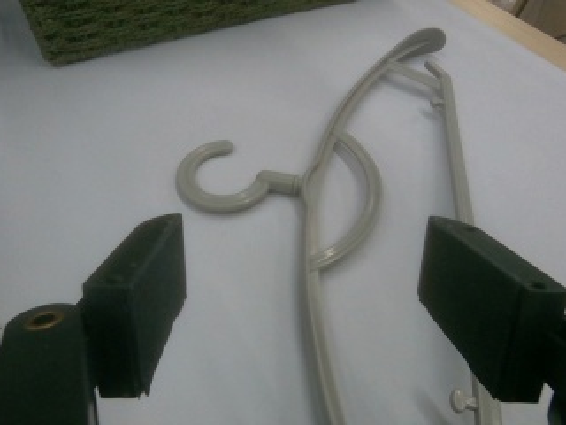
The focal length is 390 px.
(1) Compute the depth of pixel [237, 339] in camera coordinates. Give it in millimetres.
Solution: I'd estimate 198 mm.
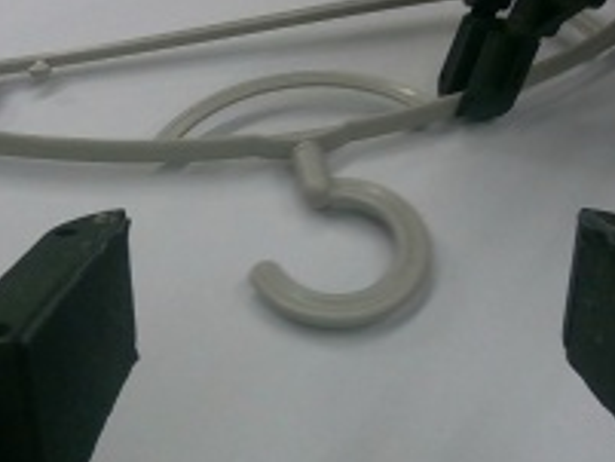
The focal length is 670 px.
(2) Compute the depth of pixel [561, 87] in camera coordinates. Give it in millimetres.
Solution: I'd estimate 314 mm.
